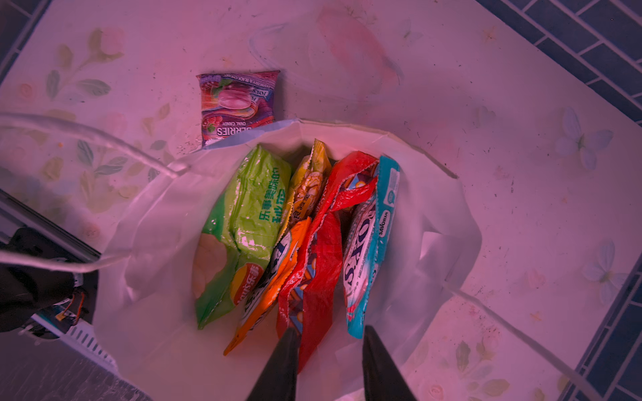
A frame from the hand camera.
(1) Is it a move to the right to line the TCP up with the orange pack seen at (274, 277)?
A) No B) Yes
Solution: A)
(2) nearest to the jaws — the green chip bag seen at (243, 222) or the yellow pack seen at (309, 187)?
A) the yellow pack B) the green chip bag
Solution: B)
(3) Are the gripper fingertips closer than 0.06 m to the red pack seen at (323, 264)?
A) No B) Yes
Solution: A)
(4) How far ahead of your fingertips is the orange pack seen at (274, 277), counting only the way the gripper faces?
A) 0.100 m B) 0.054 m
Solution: A)
